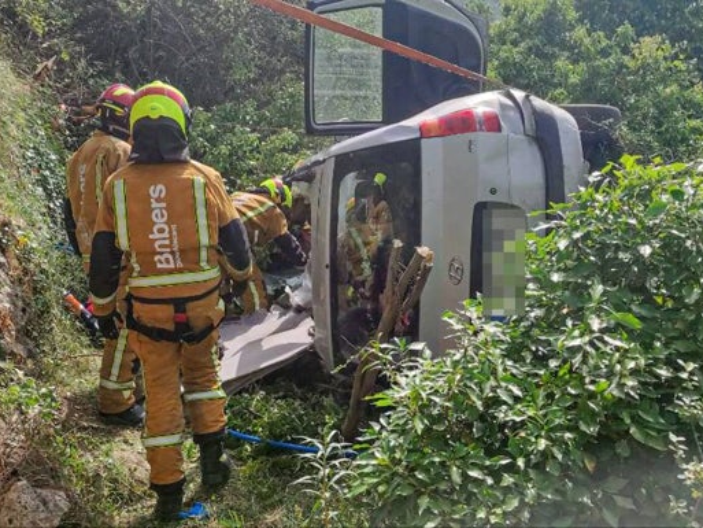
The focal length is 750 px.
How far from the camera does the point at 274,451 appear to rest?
4.03m

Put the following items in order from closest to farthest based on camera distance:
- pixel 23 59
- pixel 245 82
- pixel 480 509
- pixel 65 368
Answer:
pixel 480 509, pixel 65 368, pixel 23 59, pixel 245 82

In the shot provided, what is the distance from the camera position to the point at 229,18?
9.57 metres

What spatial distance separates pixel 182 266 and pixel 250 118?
18.3 ft

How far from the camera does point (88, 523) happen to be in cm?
315

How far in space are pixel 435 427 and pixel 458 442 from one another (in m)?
0.09

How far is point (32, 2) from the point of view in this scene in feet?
26.9

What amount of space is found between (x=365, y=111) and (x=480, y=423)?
11.1 feet

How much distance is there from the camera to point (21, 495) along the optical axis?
2.87 m

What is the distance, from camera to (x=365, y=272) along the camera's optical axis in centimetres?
435

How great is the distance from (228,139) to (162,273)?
4.86 metres

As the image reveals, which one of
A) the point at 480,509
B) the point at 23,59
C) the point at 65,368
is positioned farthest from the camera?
the point at 23,59

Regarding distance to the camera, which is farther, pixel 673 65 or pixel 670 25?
pixel 670 25

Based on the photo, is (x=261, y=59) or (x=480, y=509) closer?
(x=480, y=509)

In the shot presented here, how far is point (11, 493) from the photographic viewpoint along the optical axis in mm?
2879

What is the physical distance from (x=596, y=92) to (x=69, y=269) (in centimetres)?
585

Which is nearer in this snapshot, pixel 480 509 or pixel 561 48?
pixel 480 509

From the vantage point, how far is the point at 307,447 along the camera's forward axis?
3.83 metres

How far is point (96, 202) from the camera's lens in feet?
15.3

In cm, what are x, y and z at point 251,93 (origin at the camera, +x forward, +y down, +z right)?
(963, -217, -127)

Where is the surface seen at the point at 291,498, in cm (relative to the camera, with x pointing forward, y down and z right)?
(342, 107, -27)

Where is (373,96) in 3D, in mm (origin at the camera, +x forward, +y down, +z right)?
(5498, -1227, 162)

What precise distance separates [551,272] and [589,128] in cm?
239
